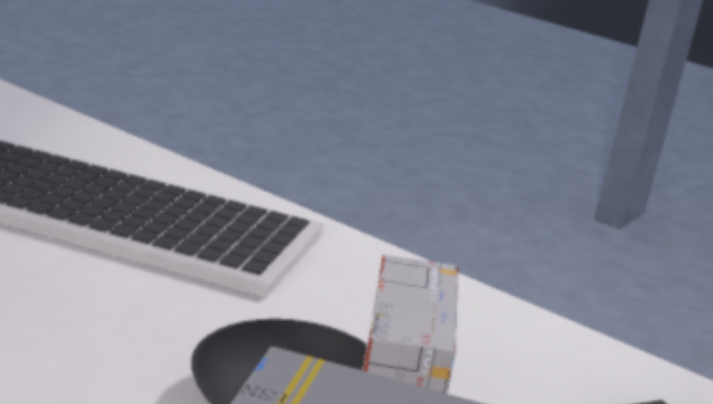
### Is the spot at (380, 325) in front of the keyboard located at (73, 202), as seen from the camera?
yes

### Is the spot at (88, 247) in front of the spot at (260, 372), as seen from the camera?
no

### Is the spot at (374, 378) in front of the spot at (539, 403), as seen from the camera?
yes

### please estimate depth for the spot at (160, 224)
No need to be exact. Reply in plain English.
Approximately 99 cm.

### How far does the spot at (55, 213) lie from the point of view of this shot? No need to be exact. Reply in plain English.
It's 99 cm away.

### Next, the distance between the spot at (160, 224) and the keyboard located at (73, 202). No need to be exact. Reply in plain English.
They're about 8 cm apart.

